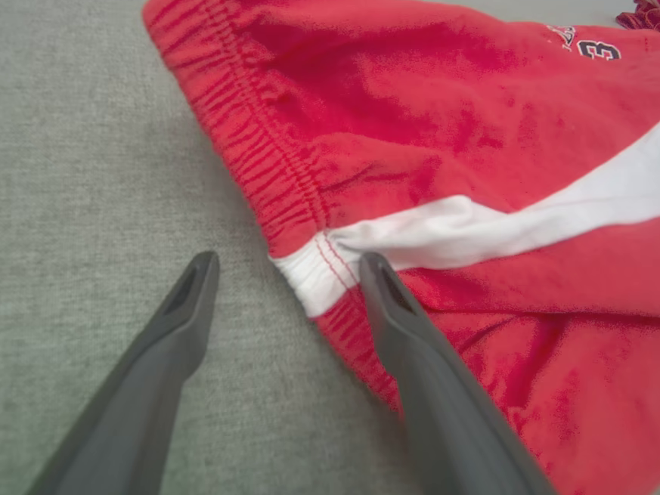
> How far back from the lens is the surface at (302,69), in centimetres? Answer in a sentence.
The camera sees the surface at (302,69) at a depth of 10.8 centimetres.
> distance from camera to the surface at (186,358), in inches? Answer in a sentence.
The camera is separated from the surface at (186,358) by 3.0 inches.
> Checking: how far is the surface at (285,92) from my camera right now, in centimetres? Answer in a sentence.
From the viewpoint of this photo, the surface at (285,92) is 10.6 centimetres away.
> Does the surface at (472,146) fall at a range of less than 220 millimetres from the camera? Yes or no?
yes
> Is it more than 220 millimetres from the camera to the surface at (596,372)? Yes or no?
no
